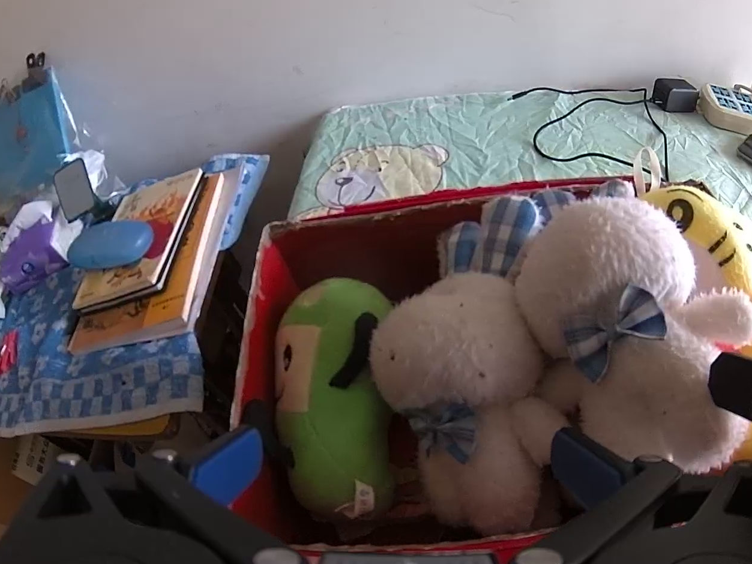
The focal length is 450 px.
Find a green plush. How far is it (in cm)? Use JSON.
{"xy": [330, 379], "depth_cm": 21.0}
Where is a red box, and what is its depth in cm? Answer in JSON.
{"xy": [252, 343], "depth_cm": 21.9}
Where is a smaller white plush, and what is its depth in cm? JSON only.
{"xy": [457, 355], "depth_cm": 17.4}
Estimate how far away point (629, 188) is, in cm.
22.0
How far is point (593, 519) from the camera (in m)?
0.069
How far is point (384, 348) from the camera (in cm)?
19.0
